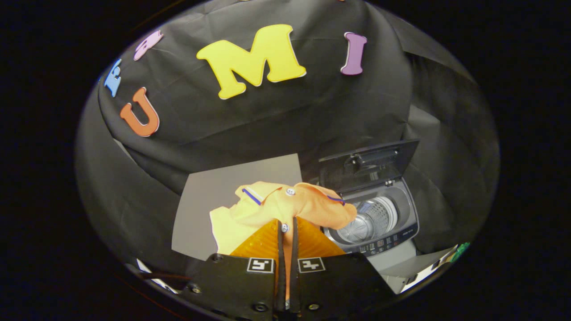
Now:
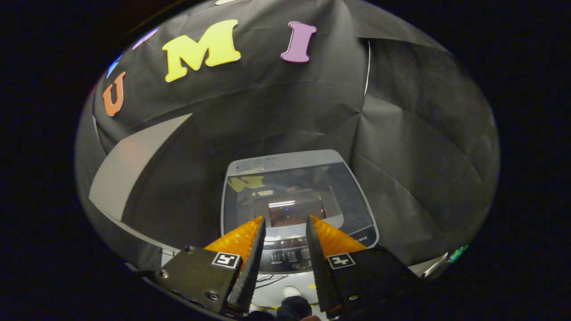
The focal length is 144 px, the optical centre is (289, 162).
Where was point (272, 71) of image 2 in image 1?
[333, 85]
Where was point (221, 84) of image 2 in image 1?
[285, 99]
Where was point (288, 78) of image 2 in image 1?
[345, 90]
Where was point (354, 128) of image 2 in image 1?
[400, 135]
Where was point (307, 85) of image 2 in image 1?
[362, 96]
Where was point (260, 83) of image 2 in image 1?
[323, 97]
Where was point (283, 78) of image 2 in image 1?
[343, 91]
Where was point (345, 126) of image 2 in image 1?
[392, 132]
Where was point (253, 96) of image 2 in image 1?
[317, 109]
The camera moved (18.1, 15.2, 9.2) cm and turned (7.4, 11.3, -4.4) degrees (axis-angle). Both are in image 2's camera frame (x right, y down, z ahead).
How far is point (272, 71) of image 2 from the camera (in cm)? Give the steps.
Match in image 1: (333, 85)
Lens distortion: too large to triangulate
Depth by eye ≈ 49.3 cm
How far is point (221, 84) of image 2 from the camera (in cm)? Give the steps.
Match in image 1: (285, 99)
Lens distortion: too large to triangulate
Depth by eye ≈ 46.3 cm
